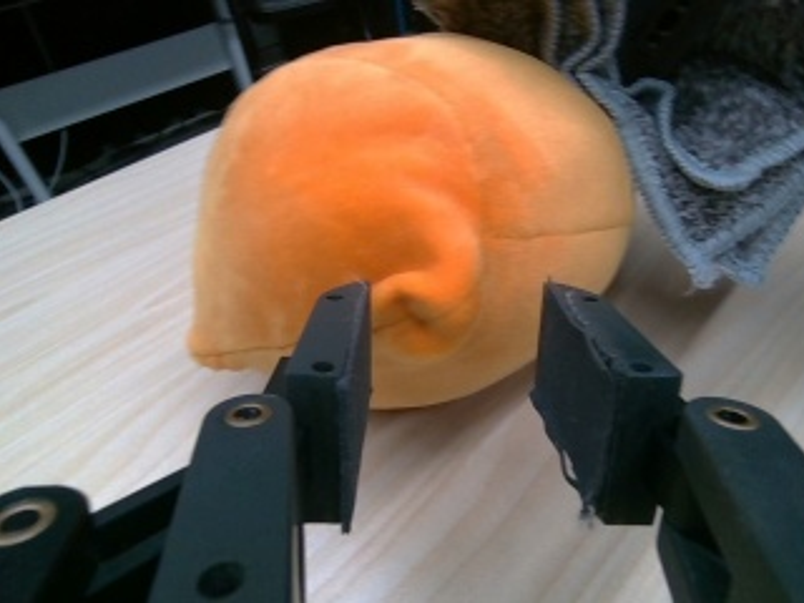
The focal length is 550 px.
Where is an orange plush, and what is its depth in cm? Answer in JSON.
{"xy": [418, 172], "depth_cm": 13.0}
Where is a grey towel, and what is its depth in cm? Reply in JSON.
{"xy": [739, 129], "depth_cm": 15.2}
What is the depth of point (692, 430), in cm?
6.2
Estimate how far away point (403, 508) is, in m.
0.158
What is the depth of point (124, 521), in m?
0.066
